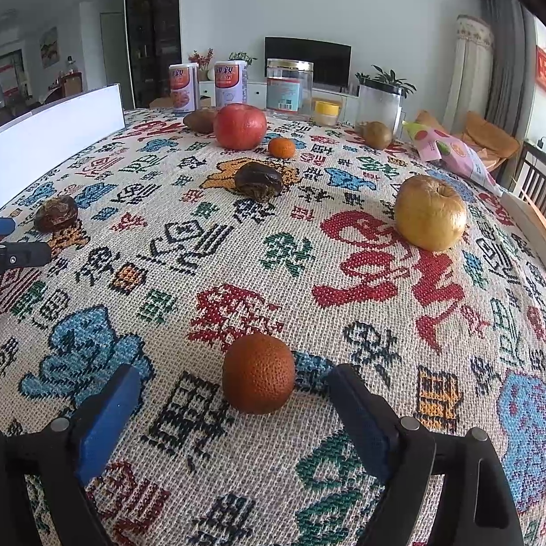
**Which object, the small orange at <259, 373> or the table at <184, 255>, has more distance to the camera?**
The table

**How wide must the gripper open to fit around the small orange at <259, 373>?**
2.8 cm

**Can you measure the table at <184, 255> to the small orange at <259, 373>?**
10.4 cm

